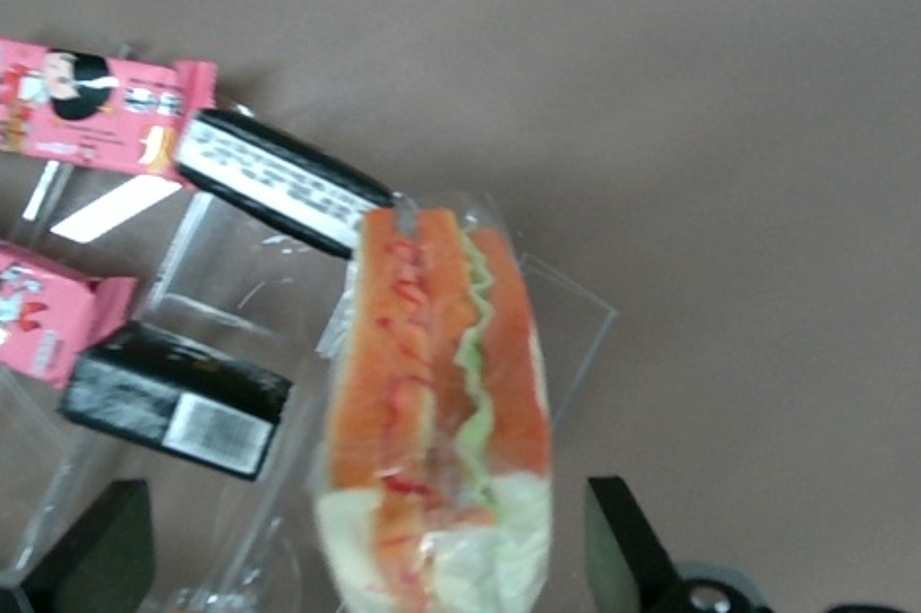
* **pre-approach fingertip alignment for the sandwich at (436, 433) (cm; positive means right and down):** (1.3, -0.8)
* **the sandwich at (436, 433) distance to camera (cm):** 16.3
